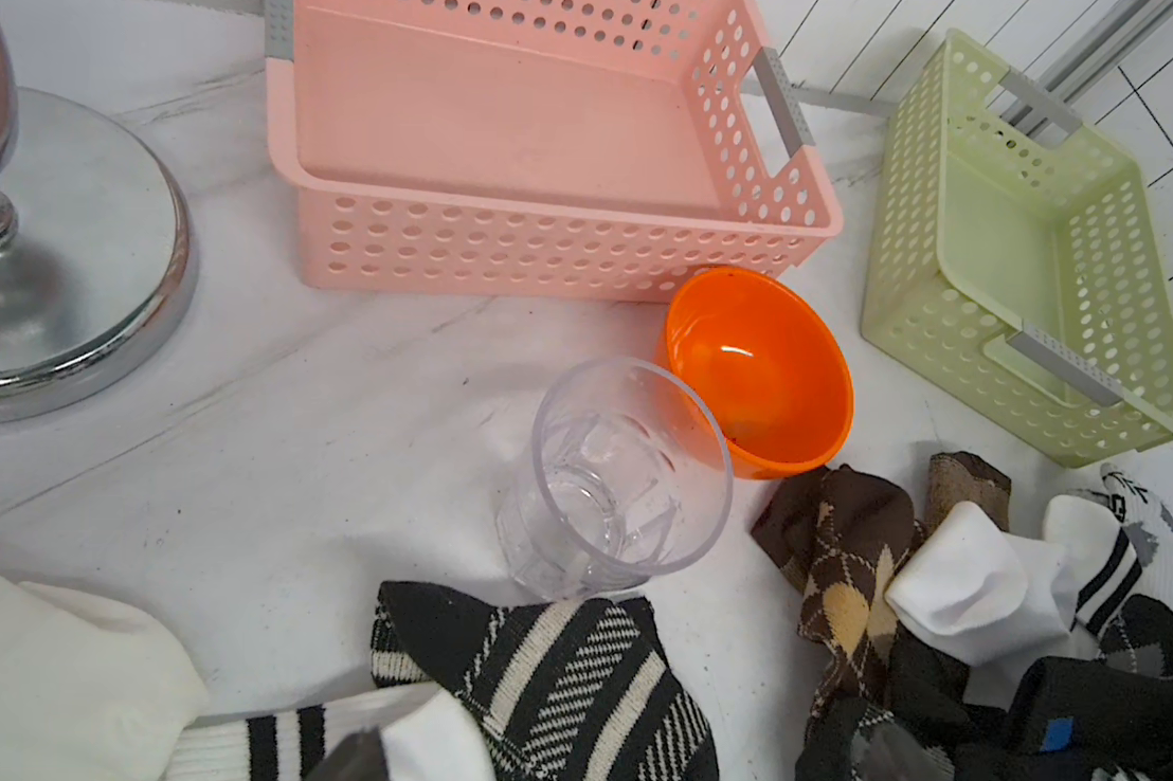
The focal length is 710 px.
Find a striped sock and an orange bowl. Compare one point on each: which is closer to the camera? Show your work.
Striped sock: at (597, 733), depth ≈ 28.1 cm
Orange bowl: at (752, 349), depth ≈ 40.7 cm
Compare the depths: 28.1 < 40.7
Closer to the camera: striped sock
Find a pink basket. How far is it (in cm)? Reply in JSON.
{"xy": [512, 133], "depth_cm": 44.1}
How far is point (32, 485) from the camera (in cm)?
26.4
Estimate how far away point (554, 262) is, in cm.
36.7
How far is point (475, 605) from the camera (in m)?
0.277
